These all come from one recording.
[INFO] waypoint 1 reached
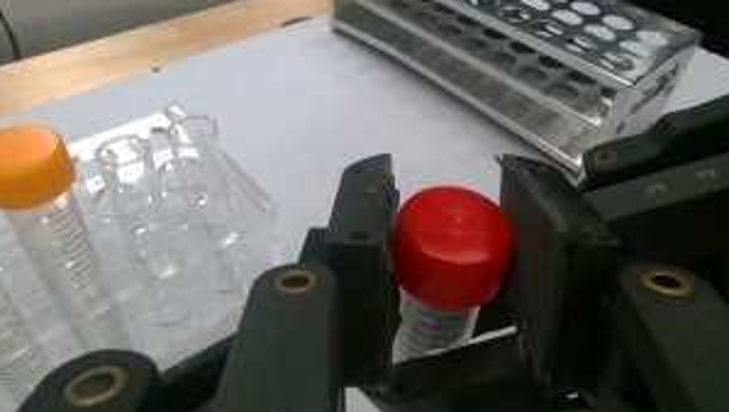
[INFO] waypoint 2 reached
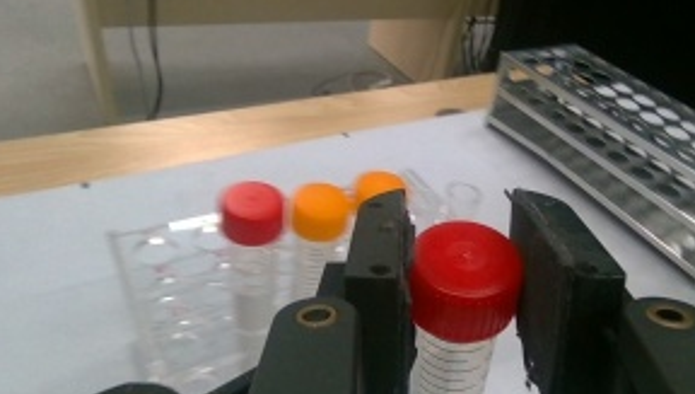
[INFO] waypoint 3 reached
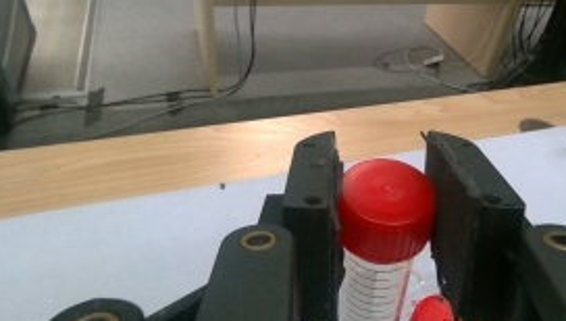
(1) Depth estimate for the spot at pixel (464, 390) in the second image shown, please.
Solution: ~10.6 cm.
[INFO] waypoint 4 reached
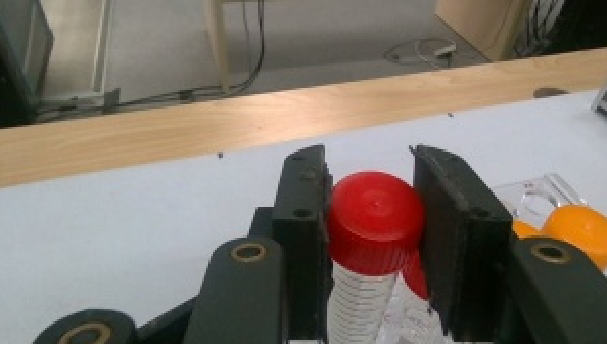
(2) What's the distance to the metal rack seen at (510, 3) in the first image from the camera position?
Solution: ~32.7 cm.
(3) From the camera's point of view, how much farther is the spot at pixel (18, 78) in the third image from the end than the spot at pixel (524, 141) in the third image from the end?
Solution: ~139.5 cm.
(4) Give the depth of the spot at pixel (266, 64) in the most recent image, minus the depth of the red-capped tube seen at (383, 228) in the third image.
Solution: 172.3 cm.
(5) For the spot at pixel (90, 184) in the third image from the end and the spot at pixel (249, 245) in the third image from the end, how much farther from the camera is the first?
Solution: ~20.0 cm.
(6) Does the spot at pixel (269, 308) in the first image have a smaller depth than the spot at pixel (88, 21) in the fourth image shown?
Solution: Yes.
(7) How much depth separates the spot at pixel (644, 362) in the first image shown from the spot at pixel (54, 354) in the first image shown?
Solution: ~10.8 cm.
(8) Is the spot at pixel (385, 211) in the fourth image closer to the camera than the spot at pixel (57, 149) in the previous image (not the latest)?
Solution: Yes.
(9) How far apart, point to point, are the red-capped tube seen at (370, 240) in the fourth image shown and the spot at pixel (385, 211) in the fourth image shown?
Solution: ~0.8 cm.
